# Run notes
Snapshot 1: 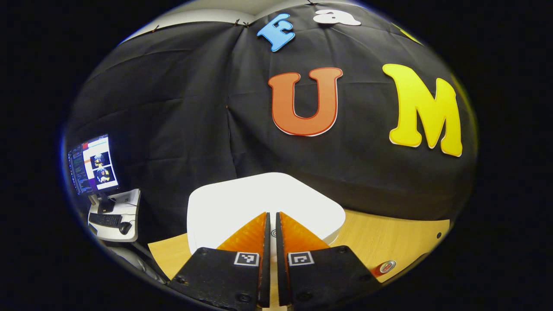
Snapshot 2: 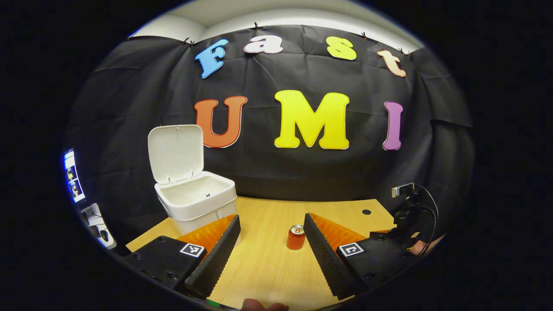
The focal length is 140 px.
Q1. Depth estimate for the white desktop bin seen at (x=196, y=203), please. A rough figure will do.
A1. Around 0.25 m

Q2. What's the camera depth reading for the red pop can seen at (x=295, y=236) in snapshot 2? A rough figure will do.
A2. Around 0.35 m

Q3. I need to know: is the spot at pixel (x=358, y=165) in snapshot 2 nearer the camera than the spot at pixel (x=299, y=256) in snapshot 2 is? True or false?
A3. False

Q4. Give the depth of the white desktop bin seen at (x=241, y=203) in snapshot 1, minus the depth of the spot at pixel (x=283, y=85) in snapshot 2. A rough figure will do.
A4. -0.37 m

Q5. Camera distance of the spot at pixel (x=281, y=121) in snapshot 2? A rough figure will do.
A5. Around 0.60 m

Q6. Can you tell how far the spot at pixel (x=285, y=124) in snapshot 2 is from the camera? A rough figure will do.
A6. Around 0.59 m

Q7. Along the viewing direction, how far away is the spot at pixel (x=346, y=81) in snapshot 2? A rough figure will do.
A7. Around 0.50 m

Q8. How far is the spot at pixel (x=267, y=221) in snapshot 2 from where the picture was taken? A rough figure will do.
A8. Around 0.54 m

